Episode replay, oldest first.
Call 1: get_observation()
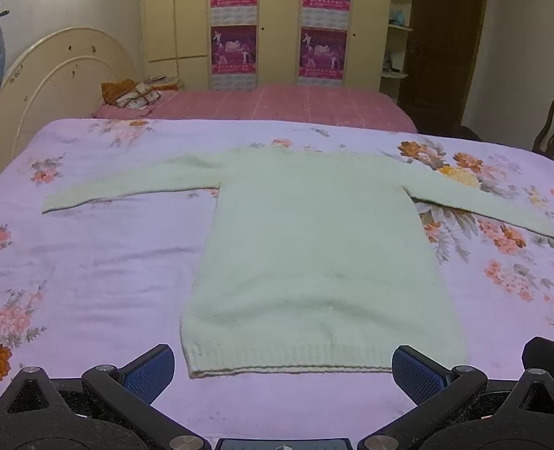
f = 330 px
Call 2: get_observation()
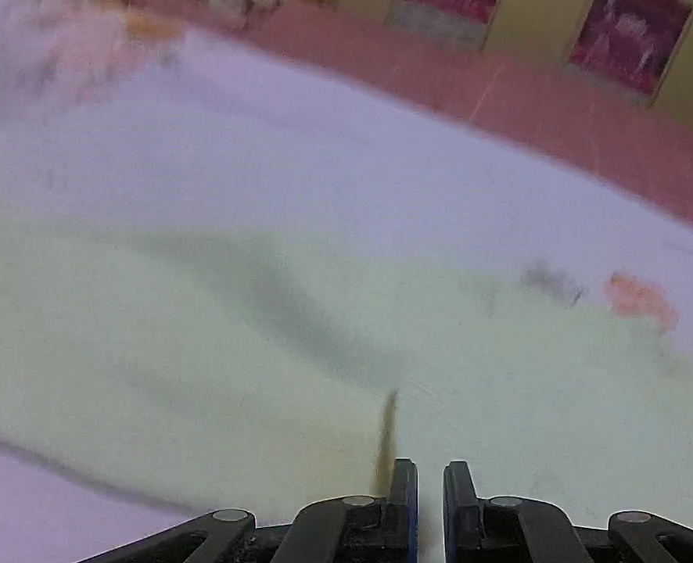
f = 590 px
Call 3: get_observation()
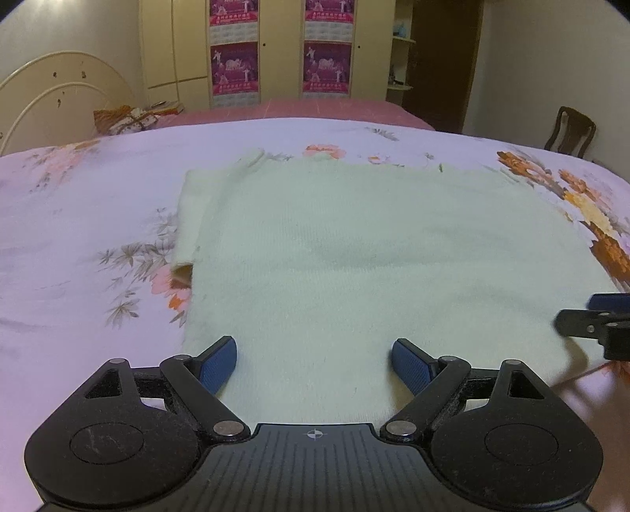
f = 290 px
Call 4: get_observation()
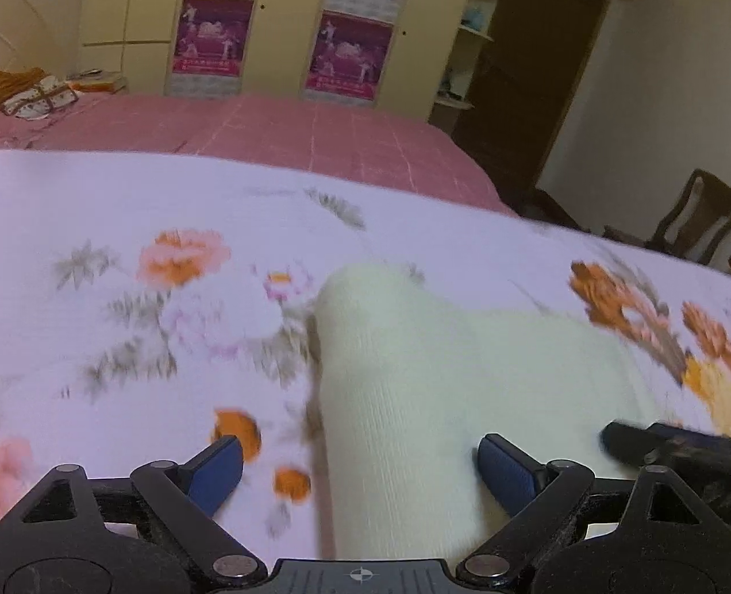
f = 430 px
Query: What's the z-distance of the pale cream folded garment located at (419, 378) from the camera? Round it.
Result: 15 centimetres
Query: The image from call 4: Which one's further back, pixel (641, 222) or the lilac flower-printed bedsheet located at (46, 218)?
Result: pixel (641, 222)
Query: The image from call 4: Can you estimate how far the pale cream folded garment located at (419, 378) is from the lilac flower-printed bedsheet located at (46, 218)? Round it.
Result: 28 centimetres
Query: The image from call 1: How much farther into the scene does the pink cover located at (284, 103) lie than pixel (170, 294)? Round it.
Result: 149 centimetres
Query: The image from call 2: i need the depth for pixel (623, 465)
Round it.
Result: 19 centimetres
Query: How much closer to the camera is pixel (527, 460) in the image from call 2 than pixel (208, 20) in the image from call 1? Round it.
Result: 221 centimetres
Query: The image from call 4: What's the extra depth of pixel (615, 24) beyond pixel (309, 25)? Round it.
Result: 38 centimetres
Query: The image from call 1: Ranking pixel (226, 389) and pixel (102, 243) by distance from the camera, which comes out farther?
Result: pixel (102, 243)
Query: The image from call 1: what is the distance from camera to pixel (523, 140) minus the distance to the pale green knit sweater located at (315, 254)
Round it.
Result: 191 centimetres
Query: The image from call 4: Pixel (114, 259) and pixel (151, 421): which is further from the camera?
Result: pixel (114, 259)
